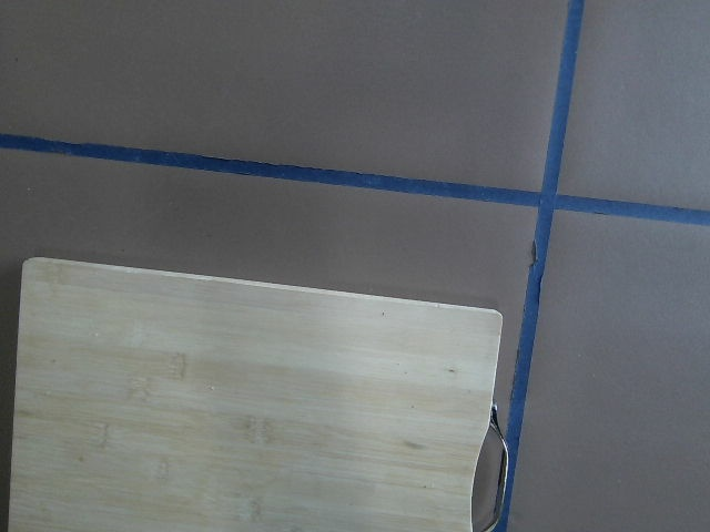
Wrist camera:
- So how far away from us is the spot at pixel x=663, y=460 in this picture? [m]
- Depth: 0.364m.
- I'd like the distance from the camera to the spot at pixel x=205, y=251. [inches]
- I'd say 14.3in.
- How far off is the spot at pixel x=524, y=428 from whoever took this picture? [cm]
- Roughly 36.5cm.
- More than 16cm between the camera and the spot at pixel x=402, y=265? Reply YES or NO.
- YES
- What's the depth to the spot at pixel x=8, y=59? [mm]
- It's roughly 359mm from the lens.
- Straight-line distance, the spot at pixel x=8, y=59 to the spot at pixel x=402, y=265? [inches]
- Around 12.3in.
